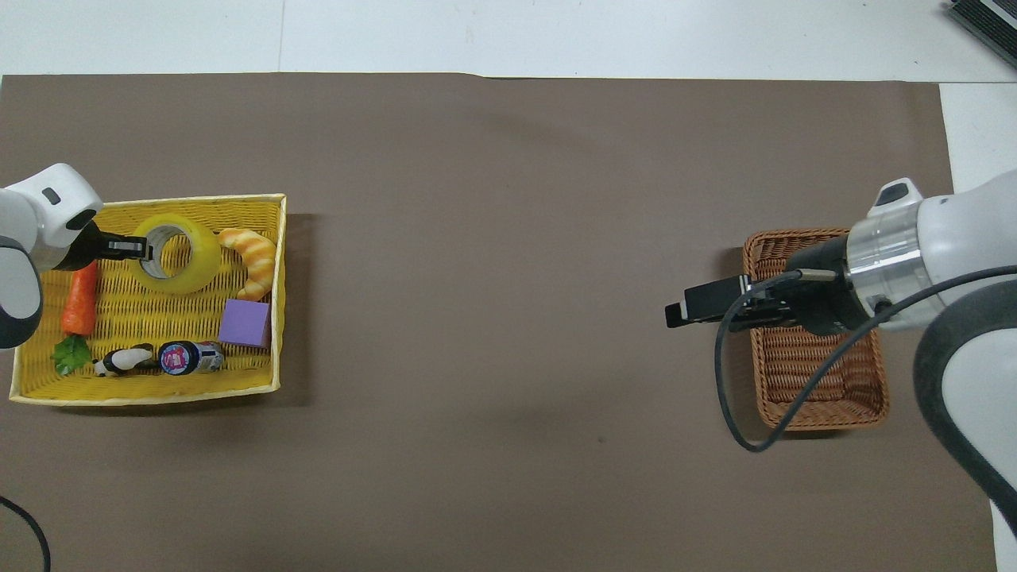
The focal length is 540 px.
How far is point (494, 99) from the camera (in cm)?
91.4
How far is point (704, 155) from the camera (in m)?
0.921
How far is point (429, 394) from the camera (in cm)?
85.6
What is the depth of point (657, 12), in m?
0.960
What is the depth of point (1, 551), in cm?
80.2
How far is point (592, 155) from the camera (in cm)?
91.6
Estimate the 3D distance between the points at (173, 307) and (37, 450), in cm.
28.7
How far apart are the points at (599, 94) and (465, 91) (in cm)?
22.7
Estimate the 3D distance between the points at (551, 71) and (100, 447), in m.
0.935
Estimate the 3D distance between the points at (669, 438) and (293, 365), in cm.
60.0
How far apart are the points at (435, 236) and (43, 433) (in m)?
0.667
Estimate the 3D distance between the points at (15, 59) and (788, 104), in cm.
132.9
